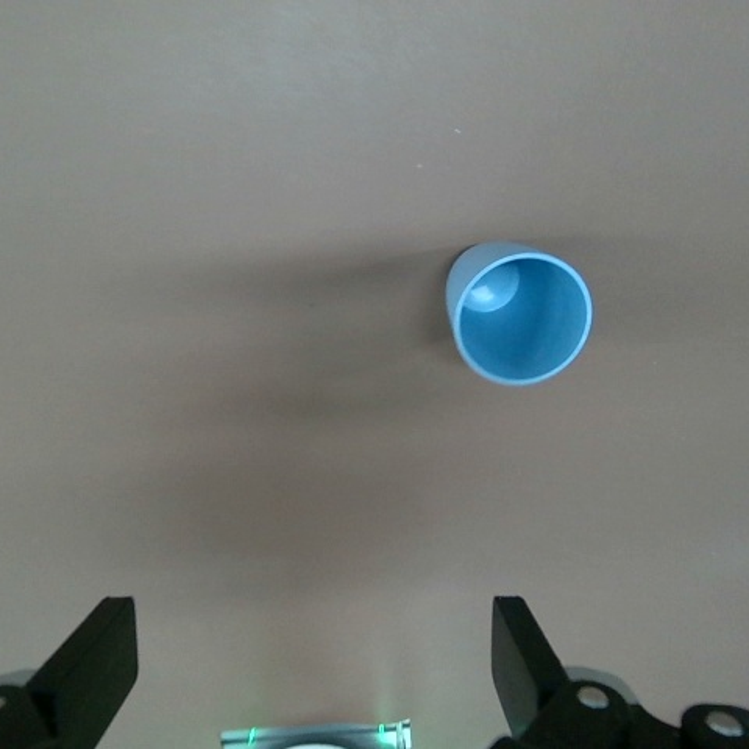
In the direction the fingers point, how far is the cup at (523, 314) ahead of the jaws? -> Around 25.7 cm
Can you see if the cup at (523, 314) is left of the fingertips? (Y/N) -> N
How much higher or lower than the tool line is the cup at (523, 314), as seen by the wrist camera? -> 8.6 cm up
